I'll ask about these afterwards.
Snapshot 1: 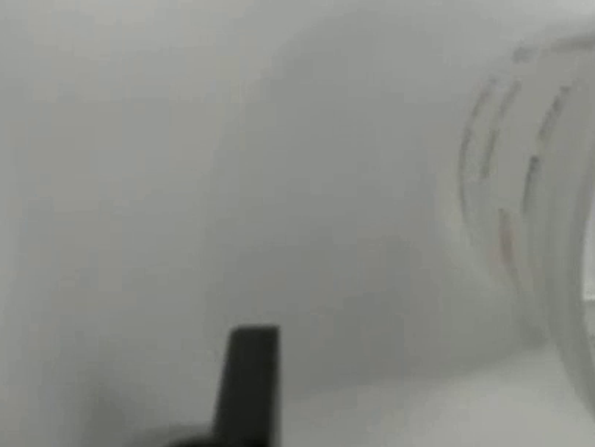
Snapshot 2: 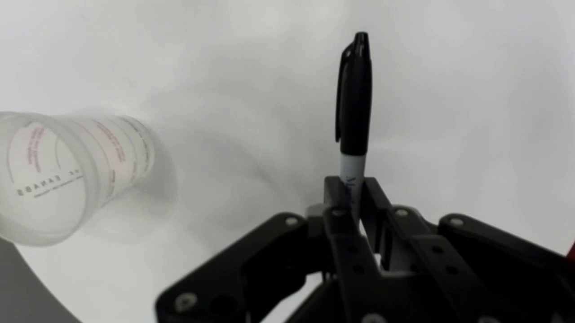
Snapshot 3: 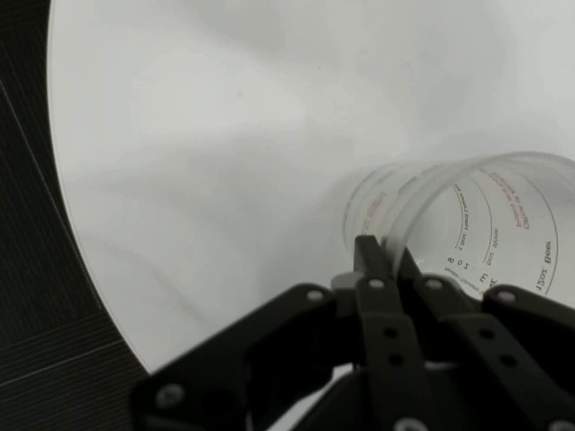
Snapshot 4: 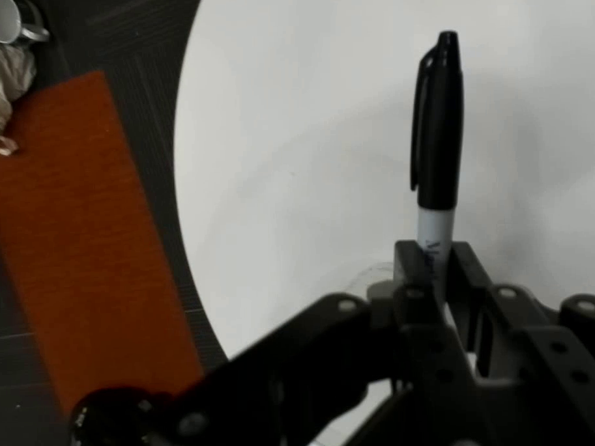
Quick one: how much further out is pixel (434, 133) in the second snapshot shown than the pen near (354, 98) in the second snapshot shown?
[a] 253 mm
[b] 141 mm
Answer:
[b]
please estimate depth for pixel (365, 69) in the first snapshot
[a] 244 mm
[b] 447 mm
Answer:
[a]
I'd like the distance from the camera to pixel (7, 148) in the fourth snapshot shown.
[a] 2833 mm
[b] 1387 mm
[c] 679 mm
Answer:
[b]
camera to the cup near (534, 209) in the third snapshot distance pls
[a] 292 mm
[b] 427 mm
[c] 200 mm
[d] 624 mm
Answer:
[c]
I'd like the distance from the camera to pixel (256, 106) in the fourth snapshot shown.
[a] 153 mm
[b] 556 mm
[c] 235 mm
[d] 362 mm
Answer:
[d]
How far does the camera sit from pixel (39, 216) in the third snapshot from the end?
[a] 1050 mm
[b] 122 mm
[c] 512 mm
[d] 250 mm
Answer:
[d]
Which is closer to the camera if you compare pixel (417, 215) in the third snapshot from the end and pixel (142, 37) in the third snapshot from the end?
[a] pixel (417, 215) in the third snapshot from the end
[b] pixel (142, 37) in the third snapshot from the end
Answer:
[a]
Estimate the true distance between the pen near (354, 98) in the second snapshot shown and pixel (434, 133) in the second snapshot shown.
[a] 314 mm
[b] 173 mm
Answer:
[b]
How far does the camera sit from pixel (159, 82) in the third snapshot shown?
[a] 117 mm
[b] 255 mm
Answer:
[b]
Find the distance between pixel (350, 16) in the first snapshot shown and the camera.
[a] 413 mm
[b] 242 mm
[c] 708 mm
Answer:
[b]
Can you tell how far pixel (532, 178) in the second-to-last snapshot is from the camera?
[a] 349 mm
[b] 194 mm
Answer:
[b]
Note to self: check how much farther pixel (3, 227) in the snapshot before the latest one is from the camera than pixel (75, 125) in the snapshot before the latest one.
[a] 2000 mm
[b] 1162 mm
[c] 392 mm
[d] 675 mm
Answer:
[d]
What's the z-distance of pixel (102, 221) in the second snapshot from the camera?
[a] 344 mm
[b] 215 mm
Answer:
[a]
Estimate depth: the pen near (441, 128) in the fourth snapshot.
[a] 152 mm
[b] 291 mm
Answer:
[a]
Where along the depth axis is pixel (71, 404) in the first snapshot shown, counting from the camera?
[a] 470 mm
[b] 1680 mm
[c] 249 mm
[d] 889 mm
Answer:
[c]
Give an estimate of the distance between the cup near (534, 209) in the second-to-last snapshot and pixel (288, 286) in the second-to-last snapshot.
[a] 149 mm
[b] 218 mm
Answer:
[a]
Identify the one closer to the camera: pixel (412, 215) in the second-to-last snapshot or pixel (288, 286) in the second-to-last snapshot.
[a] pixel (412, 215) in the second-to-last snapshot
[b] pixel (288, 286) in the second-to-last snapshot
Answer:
[a]
